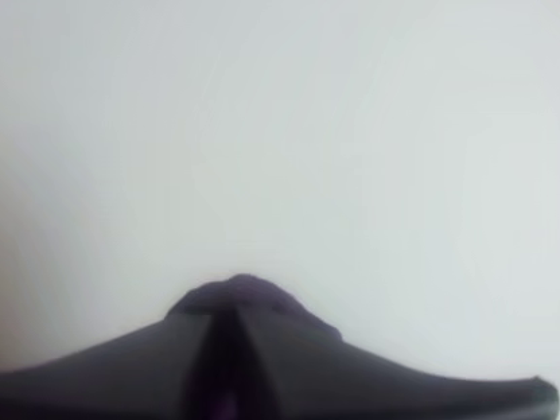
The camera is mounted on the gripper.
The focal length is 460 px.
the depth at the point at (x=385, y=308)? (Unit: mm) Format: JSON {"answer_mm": 627}
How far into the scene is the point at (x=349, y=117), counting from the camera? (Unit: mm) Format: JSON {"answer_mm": 561}
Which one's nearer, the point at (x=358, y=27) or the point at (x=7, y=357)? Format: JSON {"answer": "point at (x=358, y=27)"}
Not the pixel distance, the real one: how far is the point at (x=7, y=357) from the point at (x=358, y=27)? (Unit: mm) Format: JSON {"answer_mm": 775}
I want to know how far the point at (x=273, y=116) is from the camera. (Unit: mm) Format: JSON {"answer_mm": 566}
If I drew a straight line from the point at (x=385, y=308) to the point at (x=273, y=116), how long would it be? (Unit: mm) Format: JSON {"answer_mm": 304}
